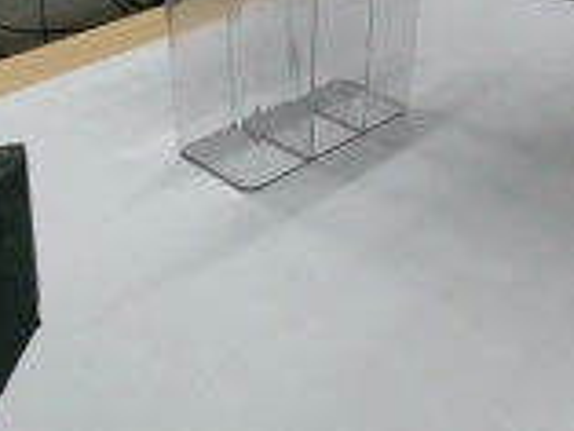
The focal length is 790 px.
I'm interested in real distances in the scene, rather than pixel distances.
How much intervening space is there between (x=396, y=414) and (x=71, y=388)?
11.2cm

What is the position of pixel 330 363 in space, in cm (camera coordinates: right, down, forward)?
(1.5, 5.3, 29.3)

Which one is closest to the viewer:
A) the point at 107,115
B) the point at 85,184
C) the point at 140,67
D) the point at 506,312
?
the point at 506,312

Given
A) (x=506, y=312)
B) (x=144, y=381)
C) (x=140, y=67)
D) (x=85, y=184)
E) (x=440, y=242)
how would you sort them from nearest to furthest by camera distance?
1. (x=144, y=381)
2. (x=506, y=312)
3. (x=440, y=242)
4. (x=85, y=184)
5. (x=140, y=67)

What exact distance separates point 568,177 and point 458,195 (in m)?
0.059

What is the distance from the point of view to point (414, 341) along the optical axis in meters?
0.301

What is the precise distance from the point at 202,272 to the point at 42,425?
93mm

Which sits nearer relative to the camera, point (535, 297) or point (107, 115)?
point (535, 297)

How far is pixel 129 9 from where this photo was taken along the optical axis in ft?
5.576

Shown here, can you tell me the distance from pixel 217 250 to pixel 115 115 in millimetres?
144

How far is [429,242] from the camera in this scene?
1.155ft

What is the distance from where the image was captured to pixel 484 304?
318mm

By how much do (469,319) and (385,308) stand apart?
0.032m

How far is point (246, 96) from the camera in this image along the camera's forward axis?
0.352m

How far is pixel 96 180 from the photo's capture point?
391 mm

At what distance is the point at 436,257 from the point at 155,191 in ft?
0.448

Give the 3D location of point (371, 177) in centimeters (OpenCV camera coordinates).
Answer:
(4.1, -2.0, 39.5)

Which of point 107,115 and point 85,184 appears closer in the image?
point 85,184

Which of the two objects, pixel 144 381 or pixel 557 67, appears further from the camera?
pixel 557 67

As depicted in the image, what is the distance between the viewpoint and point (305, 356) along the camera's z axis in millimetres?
295

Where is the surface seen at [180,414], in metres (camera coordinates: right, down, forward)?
(-0.036, 0.066, 0.272)

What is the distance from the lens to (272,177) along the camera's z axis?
387 millimetres

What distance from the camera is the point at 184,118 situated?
0.391 meters
